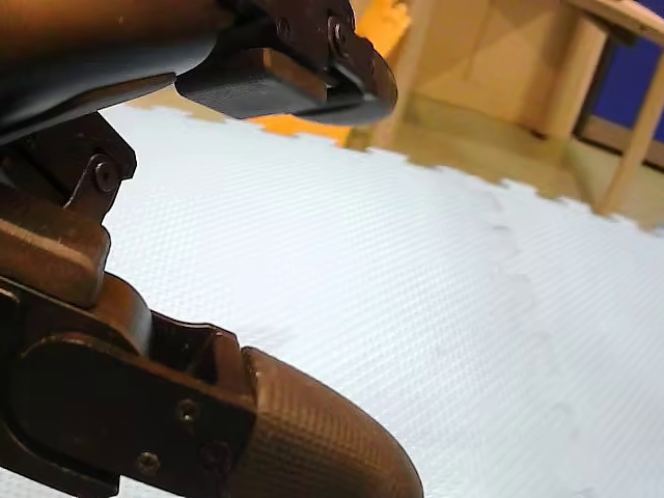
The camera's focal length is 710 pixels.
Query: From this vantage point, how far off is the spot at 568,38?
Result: Estimated at 212.1 centimetres.
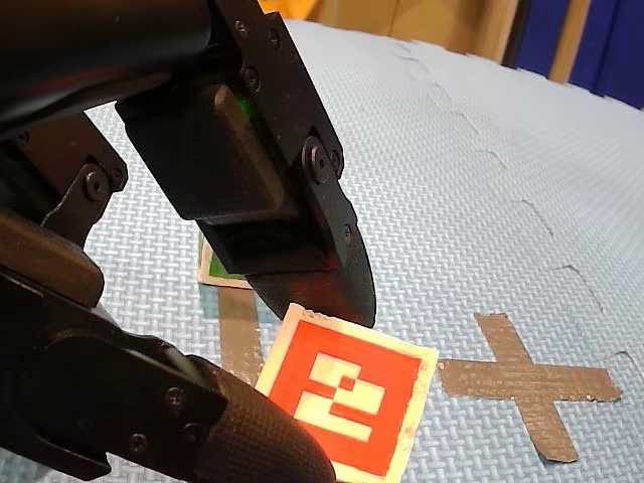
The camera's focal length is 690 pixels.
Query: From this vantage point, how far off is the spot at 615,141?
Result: Estimated at 43.0 centimetres.
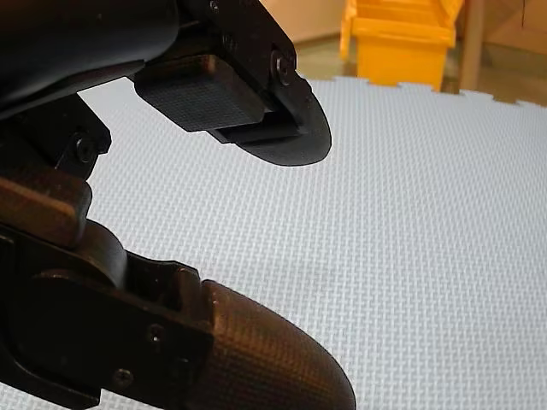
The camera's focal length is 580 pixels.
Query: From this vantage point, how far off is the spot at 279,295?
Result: Estimated at 27.5 centimetres.
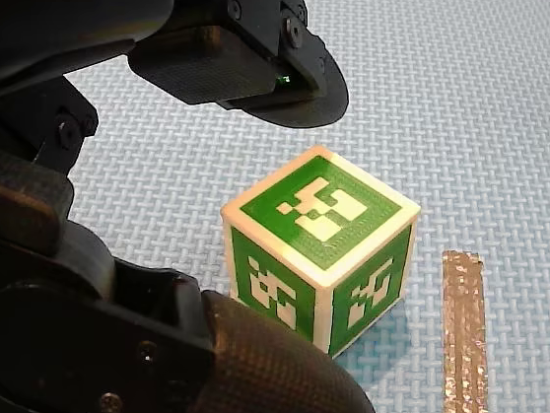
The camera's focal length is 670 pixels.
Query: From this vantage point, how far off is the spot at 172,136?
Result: Estimated at 22.9 centimetres.
